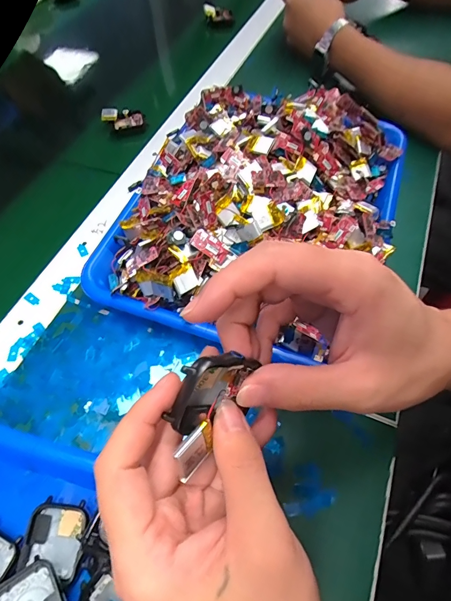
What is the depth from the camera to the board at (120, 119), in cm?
48.1
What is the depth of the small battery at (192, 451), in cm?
15.9
